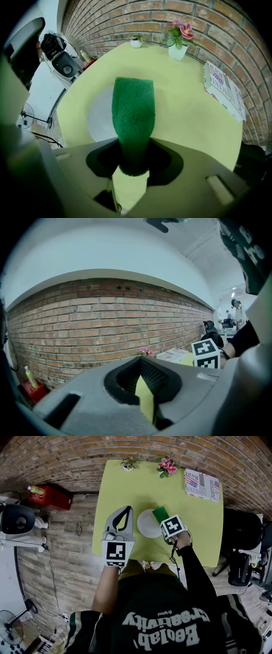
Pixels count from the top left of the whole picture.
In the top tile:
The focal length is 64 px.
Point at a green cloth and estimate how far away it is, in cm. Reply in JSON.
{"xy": [132, 110], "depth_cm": 7.0}
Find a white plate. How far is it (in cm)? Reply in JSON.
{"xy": [98, 121], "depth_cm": 14.8}
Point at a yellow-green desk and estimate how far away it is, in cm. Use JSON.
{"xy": [190, 114], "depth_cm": 12.9}
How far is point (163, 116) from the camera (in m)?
0.14
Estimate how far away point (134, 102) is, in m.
0.07
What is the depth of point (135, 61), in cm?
22.1
